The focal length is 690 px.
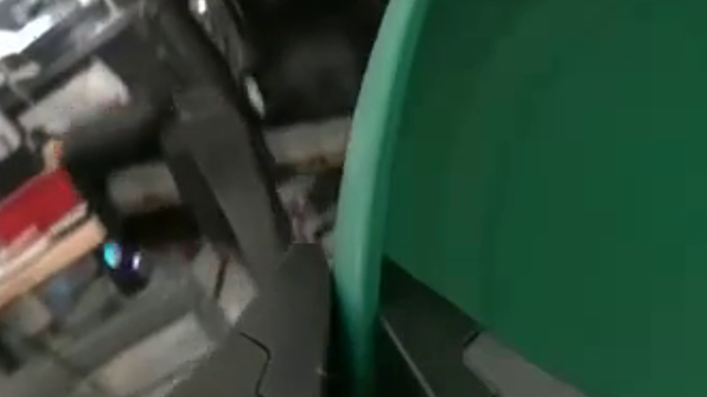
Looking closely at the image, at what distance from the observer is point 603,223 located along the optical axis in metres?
0.150

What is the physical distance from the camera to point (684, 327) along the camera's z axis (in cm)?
16.3

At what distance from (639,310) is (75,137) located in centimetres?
17.2

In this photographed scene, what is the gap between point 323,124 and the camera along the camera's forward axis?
0.234 metres

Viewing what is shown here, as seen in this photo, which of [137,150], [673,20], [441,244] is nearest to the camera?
[441,244]

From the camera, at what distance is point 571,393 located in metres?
0.065

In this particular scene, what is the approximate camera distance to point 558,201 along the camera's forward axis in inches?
5.65

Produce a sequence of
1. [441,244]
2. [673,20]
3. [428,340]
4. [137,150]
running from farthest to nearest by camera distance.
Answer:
[137,150]
[673,20]
[441,244]
[428,340]

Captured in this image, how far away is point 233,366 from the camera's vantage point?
0.067m

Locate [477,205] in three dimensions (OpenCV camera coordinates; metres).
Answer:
(0.022, 0.001, 0.131)

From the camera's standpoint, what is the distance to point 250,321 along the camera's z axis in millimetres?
77

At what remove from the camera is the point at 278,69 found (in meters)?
0.228

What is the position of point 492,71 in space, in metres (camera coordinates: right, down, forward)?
(0.025, -0.024, 0.130)

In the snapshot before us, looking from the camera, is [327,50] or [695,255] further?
[327,50]

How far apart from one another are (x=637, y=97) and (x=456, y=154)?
51 mm

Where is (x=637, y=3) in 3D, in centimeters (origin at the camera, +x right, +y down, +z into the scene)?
(5.9, -4.1, 15.0)

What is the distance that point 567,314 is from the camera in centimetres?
14.7

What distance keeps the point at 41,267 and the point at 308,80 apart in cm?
232.4

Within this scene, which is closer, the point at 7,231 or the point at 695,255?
the point at 695,255

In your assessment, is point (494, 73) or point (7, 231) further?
point (7, 231)

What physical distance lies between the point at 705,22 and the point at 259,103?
132 millimetres

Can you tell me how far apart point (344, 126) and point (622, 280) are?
0.356ft

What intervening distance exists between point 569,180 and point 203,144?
0.118m
